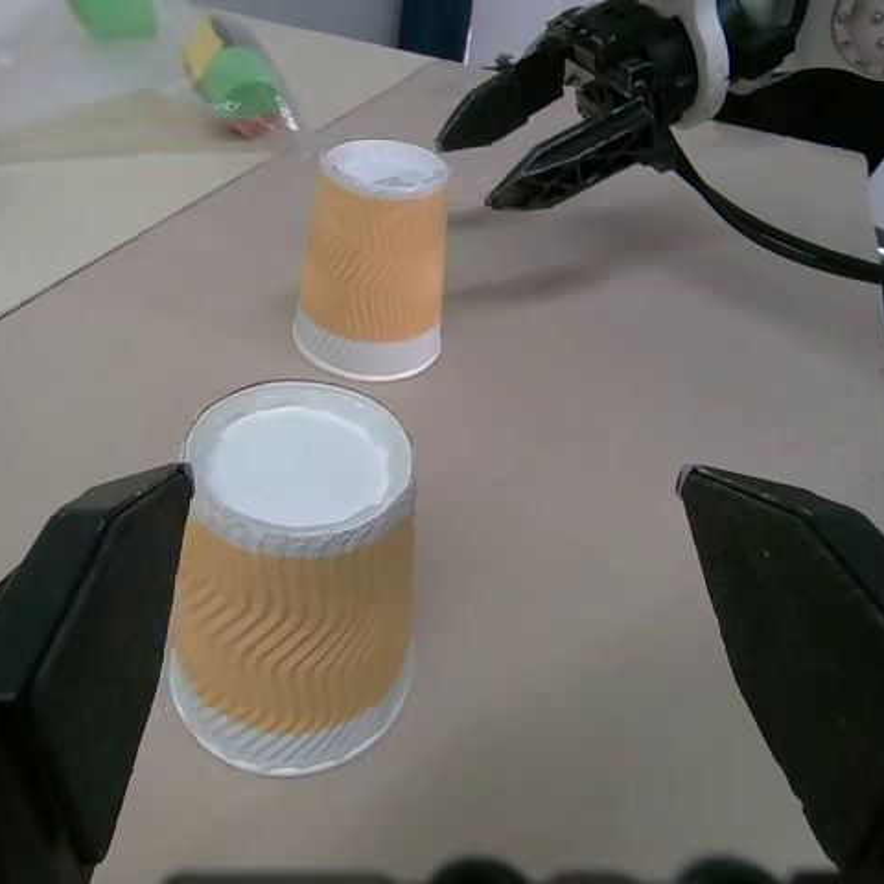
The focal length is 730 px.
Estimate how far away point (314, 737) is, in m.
0.180
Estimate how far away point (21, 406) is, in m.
0.282
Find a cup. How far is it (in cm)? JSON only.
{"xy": [293, 608], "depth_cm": 15.7}
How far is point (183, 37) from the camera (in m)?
0.558
